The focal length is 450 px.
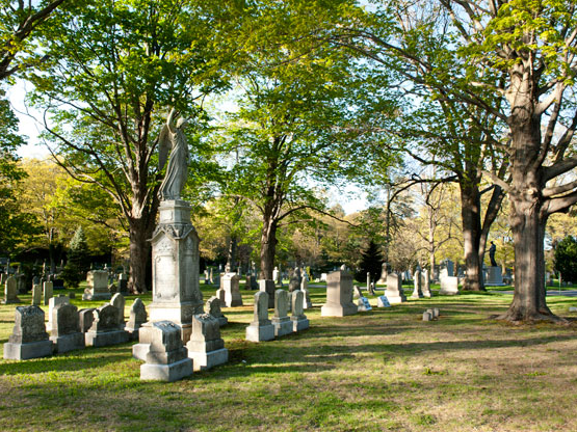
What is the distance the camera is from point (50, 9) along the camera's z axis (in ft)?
41.0

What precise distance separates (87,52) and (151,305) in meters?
13.9

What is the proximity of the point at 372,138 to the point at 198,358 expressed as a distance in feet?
33.0

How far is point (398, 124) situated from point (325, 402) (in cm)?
1146

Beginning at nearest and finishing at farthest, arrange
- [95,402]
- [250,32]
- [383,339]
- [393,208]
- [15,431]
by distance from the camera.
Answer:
[15,431] < [95,402] < [383,339] < [250,32] < [393,208]

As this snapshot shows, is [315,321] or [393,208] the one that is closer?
[315,321]

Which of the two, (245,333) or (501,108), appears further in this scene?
(501,108)

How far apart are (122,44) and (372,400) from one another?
764 inches

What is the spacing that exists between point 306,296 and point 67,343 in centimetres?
986

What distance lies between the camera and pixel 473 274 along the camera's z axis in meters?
23.7

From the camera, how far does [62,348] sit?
866 centimetres

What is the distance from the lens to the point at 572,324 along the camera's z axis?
10.9 meters

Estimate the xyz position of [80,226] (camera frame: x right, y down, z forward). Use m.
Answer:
(-16.60, 0.87, 35.61)

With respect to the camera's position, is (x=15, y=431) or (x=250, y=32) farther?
(x=250, y=32)

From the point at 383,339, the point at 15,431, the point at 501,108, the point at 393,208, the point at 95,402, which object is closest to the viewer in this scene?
the point at 15,431

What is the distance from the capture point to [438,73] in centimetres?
1167

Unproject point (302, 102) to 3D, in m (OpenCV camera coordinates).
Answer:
(0.56, -4.75, 18.73)

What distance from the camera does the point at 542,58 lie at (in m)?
10.5

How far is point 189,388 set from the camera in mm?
6150

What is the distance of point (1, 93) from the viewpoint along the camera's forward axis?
2232cm

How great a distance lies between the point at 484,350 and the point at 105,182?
21.0 metres

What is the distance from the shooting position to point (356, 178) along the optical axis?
2435 centimetres

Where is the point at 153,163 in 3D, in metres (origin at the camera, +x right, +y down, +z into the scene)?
(-7.42, -2.88, 24.50)
